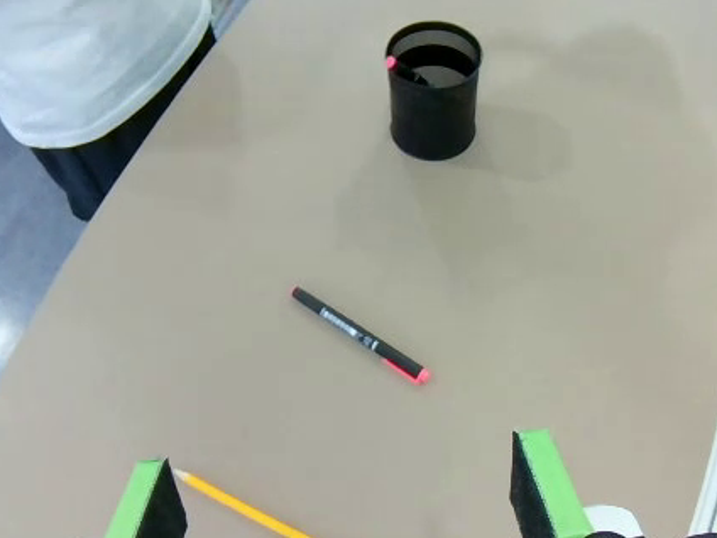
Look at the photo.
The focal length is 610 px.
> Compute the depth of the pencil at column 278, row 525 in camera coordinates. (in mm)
about 436 millimeters
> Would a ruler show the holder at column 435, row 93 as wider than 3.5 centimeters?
yes
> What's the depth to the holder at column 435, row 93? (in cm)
about 48.2 centimeters
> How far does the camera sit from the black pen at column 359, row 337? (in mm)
about 490 millimeters
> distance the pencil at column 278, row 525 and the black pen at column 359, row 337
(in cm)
about 16.1 centimeters
